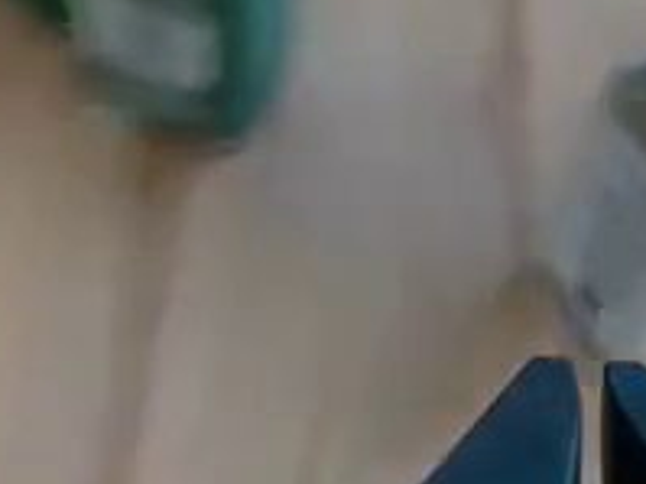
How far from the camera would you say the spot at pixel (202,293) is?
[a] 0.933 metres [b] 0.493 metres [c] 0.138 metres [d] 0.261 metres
d
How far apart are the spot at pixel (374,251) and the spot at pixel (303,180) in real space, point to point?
0.028 metres
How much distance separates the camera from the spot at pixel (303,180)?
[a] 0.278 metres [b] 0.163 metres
a
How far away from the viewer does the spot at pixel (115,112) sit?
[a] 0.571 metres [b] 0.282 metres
b
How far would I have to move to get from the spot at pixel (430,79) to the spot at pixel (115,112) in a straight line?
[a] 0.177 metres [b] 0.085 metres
b
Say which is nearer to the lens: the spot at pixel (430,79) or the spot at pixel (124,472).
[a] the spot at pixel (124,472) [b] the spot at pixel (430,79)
a
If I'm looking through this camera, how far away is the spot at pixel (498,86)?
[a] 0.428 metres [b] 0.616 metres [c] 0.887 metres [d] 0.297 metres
d
